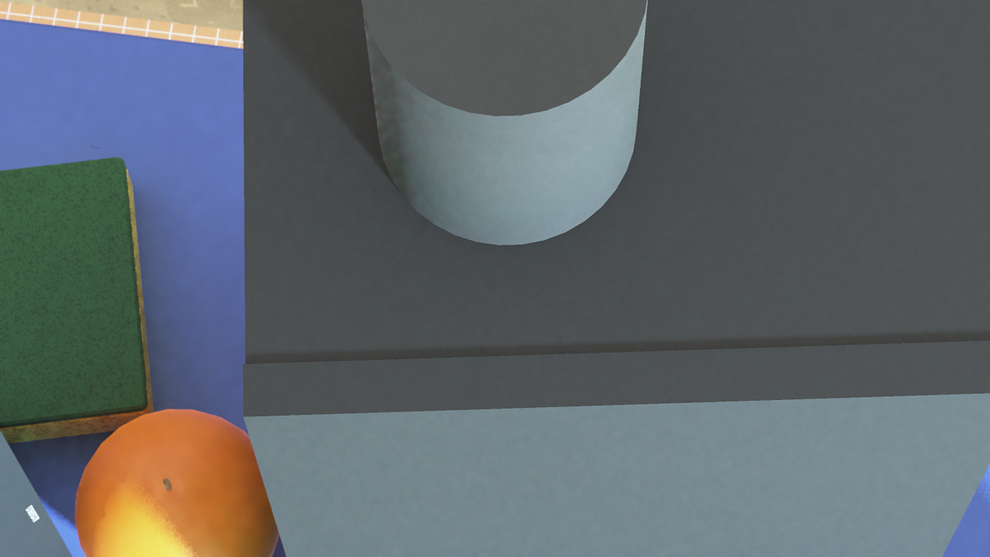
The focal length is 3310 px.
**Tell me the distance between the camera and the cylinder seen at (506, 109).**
The estimated depth of the cylinder seen at (506, 109) from the camera is 70.5 cm.

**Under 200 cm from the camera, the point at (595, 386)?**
yes

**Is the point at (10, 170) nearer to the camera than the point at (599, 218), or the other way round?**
Looking at the point at (599, 218) and the point at (10, 170), what sits nearer the lens is the point at (599, 218).

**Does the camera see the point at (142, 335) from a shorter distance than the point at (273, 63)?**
no

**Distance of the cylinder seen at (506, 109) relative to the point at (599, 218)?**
The distance of the point at (599, 218) from the cylinder seen at (506, 109) is about 8.9 cm.

